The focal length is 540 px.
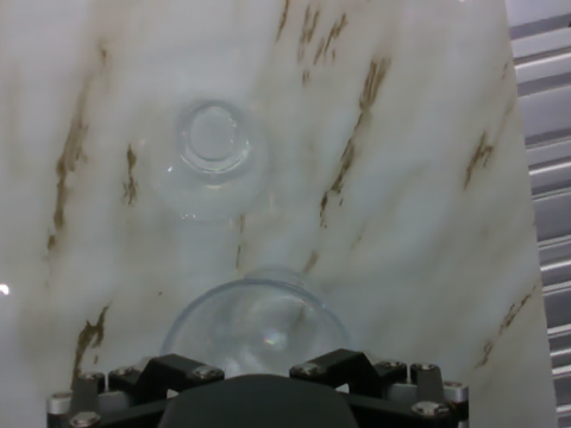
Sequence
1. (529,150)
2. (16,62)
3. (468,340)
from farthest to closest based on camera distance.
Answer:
(468,340) → (529,150) → (16,62)

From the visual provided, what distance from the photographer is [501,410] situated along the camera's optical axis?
467 millimetres

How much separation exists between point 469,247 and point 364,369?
0.894ft

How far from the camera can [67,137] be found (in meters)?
0.38

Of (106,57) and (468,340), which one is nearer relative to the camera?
(106,57)

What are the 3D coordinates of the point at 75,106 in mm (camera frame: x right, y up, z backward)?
(-146, 75, -370)

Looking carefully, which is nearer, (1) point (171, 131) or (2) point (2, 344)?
(1) point (171, 131)

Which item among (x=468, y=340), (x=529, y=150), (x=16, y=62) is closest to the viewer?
(x=16, y=62)

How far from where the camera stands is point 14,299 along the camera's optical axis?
0.41 m

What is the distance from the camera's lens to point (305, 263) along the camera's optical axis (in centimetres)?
41.4

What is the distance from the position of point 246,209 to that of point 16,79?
183 mm

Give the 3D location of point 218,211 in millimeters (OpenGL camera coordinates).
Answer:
(-50, 2, -398)

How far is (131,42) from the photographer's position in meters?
0.36

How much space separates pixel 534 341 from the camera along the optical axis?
1.475 ft

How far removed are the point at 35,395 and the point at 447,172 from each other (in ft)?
1.21

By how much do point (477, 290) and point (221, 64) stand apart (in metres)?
0.26

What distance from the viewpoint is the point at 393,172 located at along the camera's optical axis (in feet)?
1.31

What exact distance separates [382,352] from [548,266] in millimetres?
147

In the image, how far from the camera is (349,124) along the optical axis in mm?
387

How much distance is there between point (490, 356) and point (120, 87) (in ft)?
1.17

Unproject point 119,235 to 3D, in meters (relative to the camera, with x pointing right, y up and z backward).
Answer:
(-0.124, -0.016, -0.398)

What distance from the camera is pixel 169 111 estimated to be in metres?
0.38
